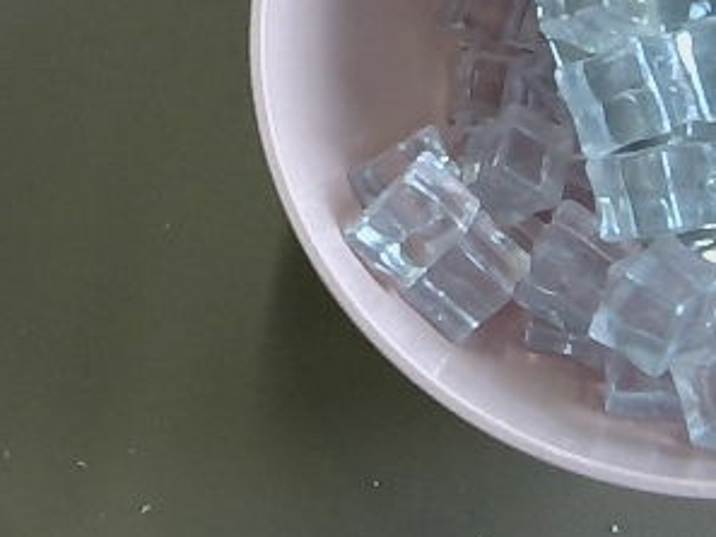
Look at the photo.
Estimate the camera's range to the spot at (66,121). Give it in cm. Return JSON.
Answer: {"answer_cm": 35.5}
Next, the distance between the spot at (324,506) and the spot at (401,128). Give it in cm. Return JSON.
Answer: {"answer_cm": 11.2}
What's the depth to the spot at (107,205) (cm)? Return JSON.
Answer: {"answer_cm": 35.1}
